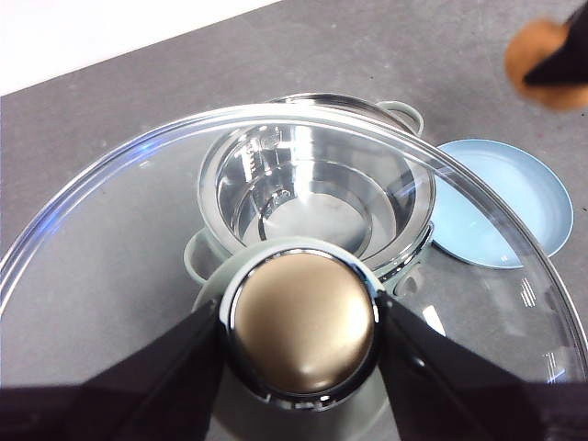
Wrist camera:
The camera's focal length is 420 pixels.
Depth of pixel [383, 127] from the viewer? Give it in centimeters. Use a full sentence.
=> From the viewpoint of this photo, pixel [383, 127] is 18.3 cm away.
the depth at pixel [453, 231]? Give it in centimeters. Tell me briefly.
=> The image puts pixel [453, 231] at a depth of 53.1 cm.
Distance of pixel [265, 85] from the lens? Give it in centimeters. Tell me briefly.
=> The camera is separated from pixel [265, 85] by 70.6 cm.
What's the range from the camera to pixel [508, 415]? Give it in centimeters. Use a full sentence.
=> From where the picture was taken, pixel [508, 415] is about 6.1 cm away.
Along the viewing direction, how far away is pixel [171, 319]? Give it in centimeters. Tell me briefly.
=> The distance between the lens and pixel [171, 319] is 48.4 cm.
